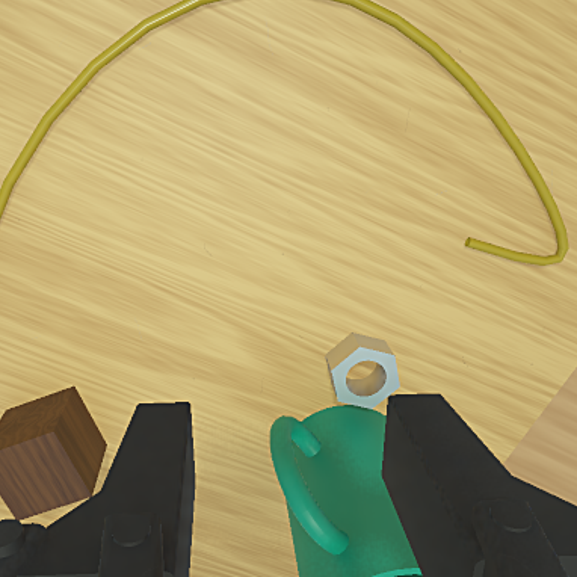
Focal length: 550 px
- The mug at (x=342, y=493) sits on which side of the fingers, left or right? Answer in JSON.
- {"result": "right"}
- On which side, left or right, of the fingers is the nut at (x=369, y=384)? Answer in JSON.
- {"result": "right"}
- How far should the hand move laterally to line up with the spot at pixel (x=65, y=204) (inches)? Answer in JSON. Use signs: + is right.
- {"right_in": -3.4}
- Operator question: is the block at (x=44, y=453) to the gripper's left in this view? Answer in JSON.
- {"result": true}
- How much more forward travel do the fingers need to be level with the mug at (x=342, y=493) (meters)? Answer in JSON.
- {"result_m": 0.111}
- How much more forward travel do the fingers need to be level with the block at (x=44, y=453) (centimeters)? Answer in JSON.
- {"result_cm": 13.2}
